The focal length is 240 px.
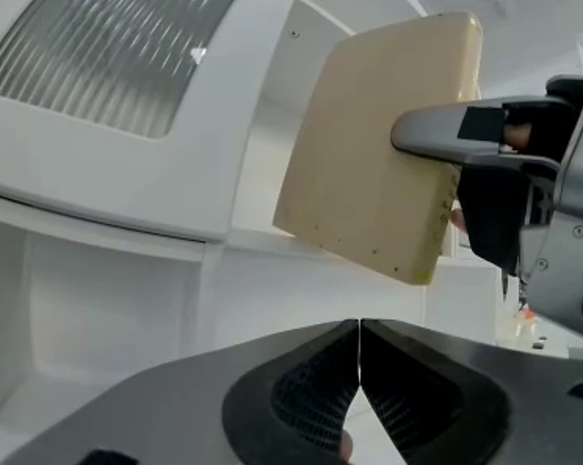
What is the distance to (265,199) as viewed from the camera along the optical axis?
46.5 centimetres

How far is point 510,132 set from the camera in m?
0.074

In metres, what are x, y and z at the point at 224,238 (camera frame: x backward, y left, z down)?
(-0.188, 0.051, 0.005)

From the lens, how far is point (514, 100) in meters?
0.067

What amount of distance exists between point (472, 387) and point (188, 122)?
0.217m

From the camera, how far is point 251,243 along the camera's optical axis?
0.209 meters

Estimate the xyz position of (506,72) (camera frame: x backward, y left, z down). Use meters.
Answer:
(-2.350, -3.502, -2.722)

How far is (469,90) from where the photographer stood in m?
0.108

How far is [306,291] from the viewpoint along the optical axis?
49.4 centimetres

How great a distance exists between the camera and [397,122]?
5.28 inches

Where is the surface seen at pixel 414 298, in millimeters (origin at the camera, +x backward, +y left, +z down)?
(-658, -369, 215)

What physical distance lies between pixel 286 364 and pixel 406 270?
97 millimetres

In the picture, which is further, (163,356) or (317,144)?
(163,356)

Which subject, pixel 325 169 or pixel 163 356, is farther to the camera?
pixel 163 356

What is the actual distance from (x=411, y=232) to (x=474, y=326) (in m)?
0.654

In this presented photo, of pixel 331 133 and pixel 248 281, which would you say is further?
pixel 248 281

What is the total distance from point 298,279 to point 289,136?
0.990 feet

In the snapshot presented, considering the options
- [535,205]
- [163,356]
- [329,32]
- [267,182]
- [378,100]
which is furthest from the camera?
[267,182]

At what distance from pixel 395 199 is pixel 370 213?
0.071ft

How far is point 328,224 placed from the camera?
189 millimetres

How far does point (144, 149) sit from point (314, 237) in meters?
0.145

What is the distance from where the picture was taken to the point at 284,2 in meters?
0.206

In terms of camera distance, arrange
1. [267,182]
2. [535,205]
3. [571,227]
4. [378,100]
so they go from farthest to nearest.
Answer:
[267,182], [378,100], [535,205], [571,227]
